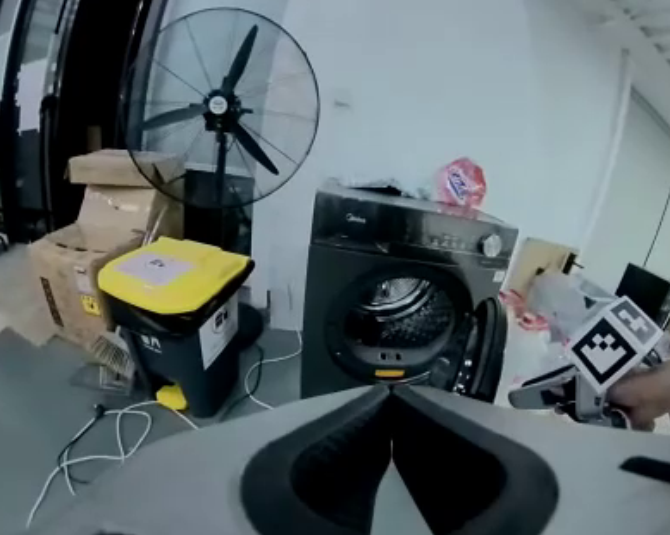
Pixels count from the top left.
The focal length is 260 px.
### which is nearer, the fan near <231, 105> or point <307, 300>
Should be point <307, 300>.

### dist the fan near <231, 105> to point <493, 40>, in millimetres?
That's roughly 1406 millimetres.

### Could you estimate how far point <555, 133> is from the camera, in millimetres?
Estimated at 1166 millimetres.

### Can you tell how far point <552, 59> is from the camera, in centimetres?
Close to 96.9 centimetres.

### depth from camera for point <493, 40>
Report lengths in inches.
38.2 inches from the camera.

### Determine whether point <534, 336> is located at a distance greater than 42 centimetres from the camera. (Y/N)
Y

